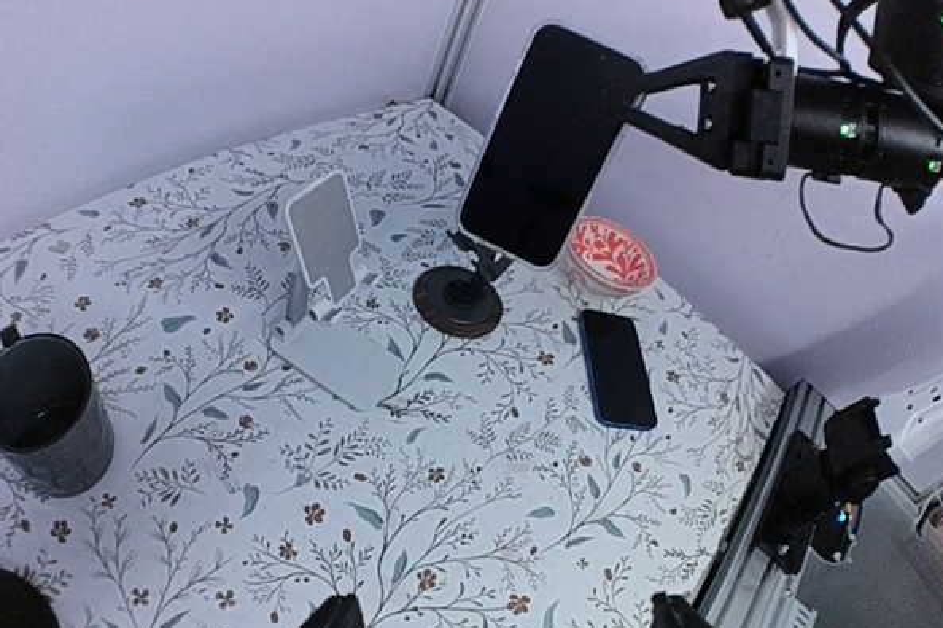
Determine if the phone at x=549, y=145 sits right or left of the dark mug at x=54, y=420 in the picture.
Right

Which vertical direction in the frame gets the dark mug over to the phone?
Up

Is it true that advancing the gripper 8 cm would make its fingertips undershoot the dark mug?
Yes

